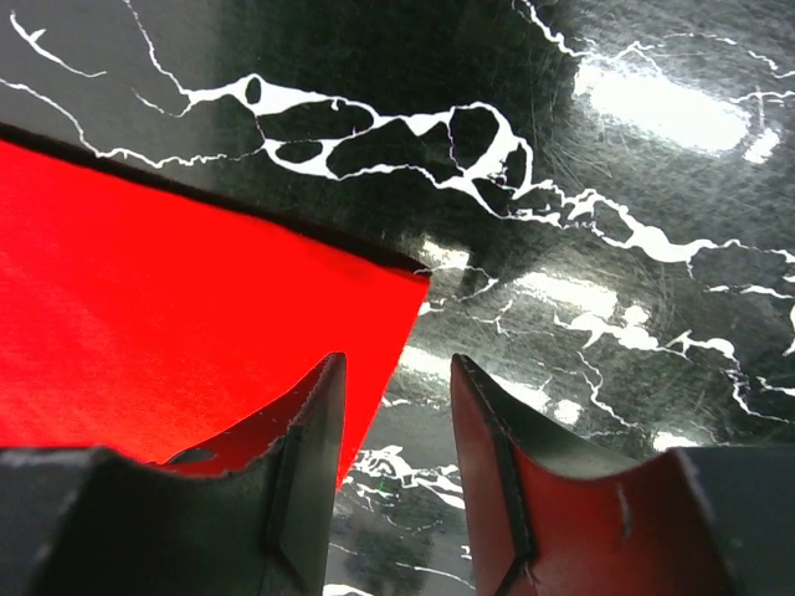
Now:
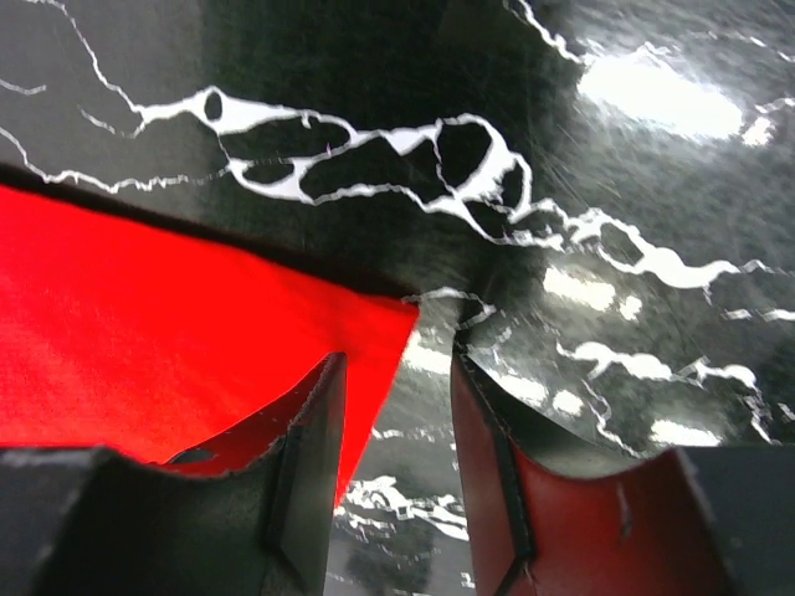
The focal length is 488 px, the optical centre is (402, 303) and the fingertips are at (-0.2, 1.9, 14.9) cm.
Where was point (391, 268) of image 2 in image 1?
[406, 242]
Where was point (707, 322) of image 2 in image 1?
[690, 295]
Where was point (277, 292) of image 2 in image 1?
[301, 262]
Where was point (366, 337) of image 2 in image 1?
[380, 307]
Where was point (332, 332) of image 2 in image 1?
[349, 303]
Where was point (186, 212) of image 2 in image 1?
[223, 187]
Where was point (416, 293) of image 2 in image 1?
[428, 267]
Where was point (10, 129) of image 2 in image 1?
[70, 109]
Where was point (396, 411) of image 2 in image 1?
[405, 379]
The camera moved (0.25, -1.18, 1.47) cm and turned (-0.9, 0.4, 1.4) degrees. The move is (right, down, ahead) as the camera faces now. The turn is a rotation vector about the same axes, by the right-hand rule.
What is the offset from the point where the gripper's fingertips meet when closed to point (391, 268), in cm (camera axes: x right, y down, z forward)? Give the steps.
In image 1: (406, 242)
Lens distortion: small
Without the rotation = (406, 242) rotated by (0.9, -0.4, -1.4) degrees = (401, 234)
Disparity in y = 234 - 268 = -34 px
Pixels from centre = 234 - 303 = -69 px
Depth = (focal length * move down - pixels from centre * move ahead) / disparity = (488 * (-1.18) - (-69) * 1.47) / (-34) = (-575.84 - (-101.43)) / (-34) = -474.41 / (-34) = 14.0 cm
Right of the camera = (x - centre x) * depth / focal length = (391 - 402) * 14.0 / 488 = -0.3 cm
Down from the camera = (y - centre y) * depth / focal length = (268 - 303) * 14.0 / 488 = -1.0 cm
Offset = (right, down, depth) - fingertips = (-0.3, -1.0, 14.0) - (-0.2, 1.9, 14.9) = (-0.1, -2.9, -0.9) cm
If I closed now, would that point be between the fingertips? no
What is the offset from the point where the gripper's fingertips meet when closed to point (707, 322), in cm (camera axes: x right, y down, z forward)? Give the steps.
In image 1: (690, 295)
Lens distortion: small
Without the rotation = (690, 295) rotated by (0.9, -0.4, -1.4) degrees = (685, 280)
Disparity in y = 280 - 322 = -42 px
Pixels from centre = 280 - 303 = -23 px
Depth = (focal length * move down - pixels from centre * move ahead) / disparity = (488 * (-1.18) - (-23) * 1.47) / (-42) = (-575.84 - (-33.81)) / (-42) = -542.03 / (-42) = 12.9 cm
Right of the camera = (x - centre x) * depth / focal length = (707 - 402) * 12.9 / 488 = 8.1 cm
Down from the camera = (y - centre y) * depth / focal length = (322 - 303) * 12.9 / 488 = 0.5 cm
Offset = (right, down, depth) - fingertips = (8.1, 0.5, 12.9) - (-0.2, 1.9, 14.9) = (8.3, -1.4, -2.0) cm
If I closed now, would that point be between the fingertips? no
